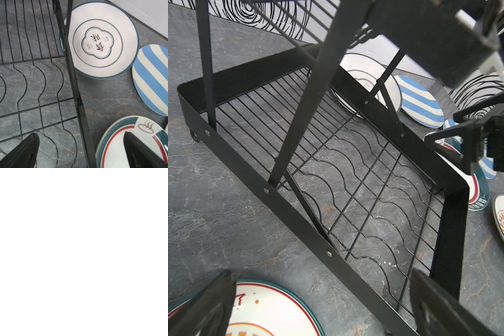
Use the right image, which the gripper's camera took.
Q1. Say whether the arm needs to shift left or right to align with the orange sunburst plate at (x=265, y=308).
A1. left

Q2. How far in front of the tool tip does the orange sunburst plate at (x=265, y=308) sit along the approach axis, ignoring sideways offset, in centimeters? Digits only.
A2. 5.3

